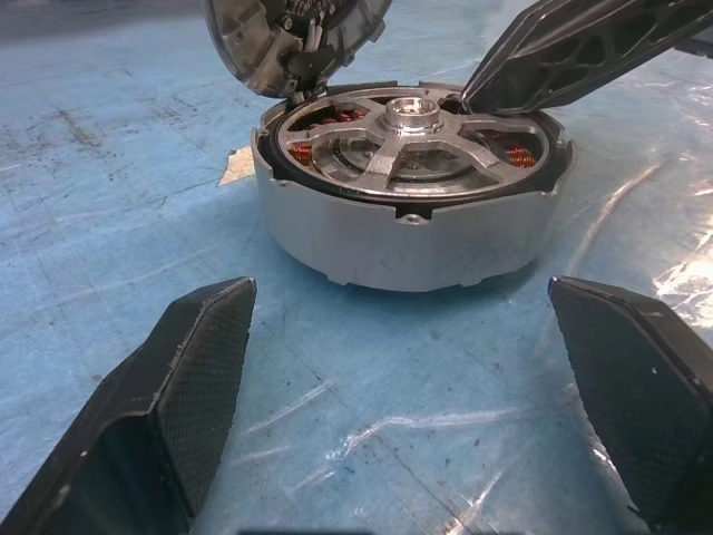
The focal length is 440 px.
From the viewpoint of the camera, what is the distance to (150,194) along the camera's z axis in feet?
0.55

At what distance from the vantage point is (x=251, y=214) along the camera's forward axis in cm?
15.7

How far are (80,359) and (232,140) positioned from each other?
0.12m

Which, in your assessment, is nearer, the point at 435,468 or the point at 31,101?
the point at 435,468

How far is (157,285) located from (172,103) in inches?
5.93

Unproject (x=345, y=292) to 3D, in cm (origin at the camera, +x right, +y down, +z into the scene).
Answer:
(-0.3, 0.7, 12.7)

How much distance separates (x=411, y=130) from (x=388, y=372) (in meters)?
0.07

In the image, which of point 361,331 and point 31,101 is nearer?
point 361,331

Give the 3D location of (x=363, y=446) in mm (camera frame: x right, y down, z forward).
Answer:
(2, 38, 92)

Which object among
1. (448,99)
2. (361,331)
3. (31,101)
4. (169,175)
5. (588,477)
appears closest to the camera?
(588,477)

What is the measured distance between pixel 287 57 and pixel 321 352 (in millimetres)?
93

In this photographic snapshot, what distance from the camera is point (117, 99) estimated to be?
0.24 metres

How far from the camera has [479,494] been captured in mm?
85

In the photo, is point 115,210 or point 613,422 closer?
point 613,422

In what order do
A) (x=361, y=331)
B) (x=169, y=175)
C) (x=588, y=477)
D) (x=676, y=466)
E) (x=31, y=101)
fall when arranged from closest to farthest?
(x=676, y=466) → (x=588, y=477) → (x=361, y=331) → (x=169, y=175) → (x=31, y=101)

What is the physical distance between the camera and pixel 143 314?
0.12 metres

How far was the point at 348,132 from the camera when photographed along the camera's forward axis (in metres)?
0.13

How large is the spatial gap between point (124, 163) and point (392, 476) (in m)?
0.17

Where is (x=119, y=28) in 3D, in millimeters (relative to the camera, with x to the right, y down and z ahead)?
(-196, -200, 361)

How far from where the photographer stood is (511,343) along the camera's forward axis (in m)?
0.11

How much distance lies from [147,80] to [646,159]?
27.3 centimetres

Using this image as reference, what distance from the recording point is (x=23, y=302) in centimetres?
12.3

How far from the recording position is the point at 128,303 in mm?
123
